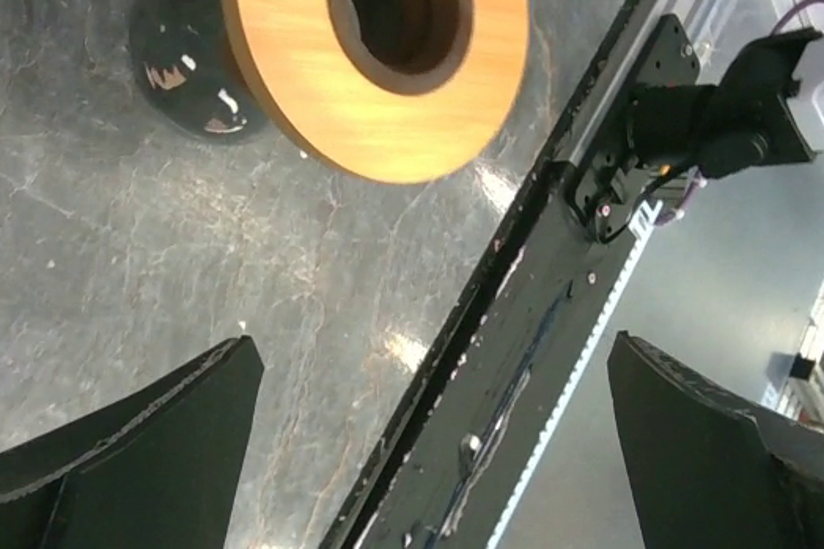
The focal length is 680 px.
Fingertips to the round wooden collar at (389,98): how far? 0.110 m
